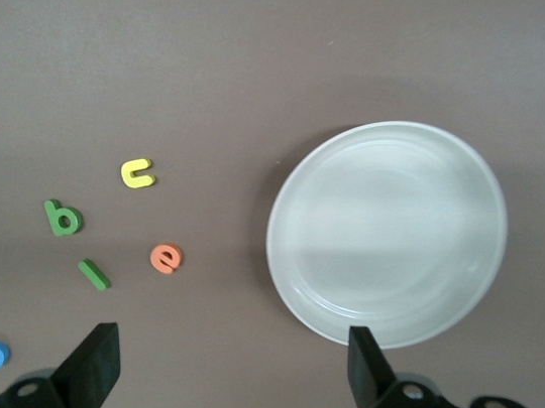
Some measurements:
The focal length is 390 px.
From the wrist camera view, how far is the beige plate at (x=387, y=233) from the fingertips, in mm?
215 mm
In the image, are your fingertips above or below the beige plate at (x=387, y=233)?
below
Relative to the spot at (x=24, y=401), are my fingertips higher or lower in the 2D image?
higher
